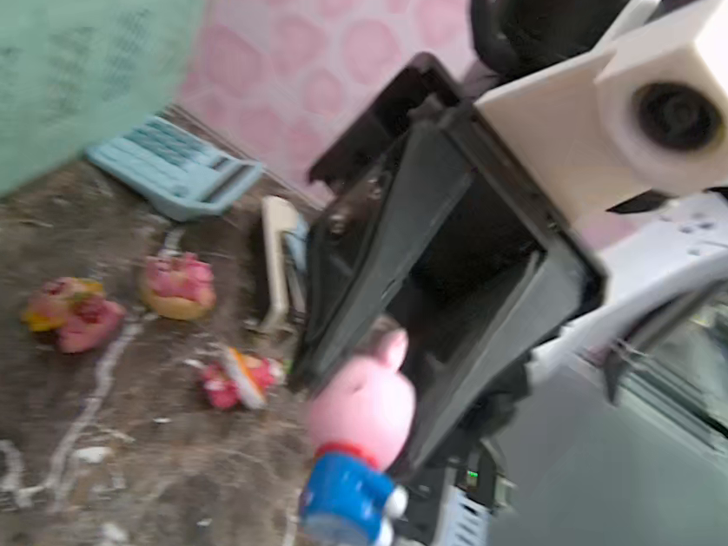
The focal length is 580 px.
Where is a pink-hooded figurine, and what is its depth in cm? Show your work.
Position in the image: (360, 415)
Opposite edges: (307, 432), (405, 441)
Size in the image = sqrt((405 - 307)^2 + (441 - 432)^2) = 98 px
Real size ≈ 2.4 cm
Distance from the camera = focal length * real size / size in the image = 580 * 2.4 / 98 = 14.2 cm
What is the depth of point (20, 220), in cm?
49.8
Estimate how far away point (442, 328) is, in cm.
20.3
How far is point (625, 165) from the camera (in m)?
0.16
